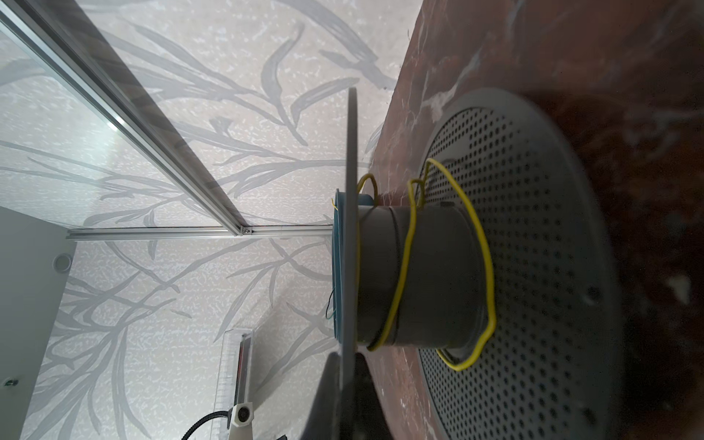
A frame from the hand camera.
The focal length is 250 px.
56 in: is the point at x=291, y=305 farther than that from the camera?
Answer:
no
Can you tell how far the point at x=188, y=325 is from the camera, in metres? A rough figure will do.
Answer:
about 0.80 m
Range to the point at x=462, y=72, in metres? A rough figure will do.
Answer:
about 0.16 m
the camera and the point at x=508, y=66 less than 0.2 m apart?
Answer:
yes
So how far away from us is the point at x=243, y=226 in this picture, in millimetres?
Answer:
about 869 mm
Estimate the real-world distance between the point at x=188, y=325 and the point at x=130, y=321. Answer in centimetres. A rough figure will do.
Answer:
about 18 cm
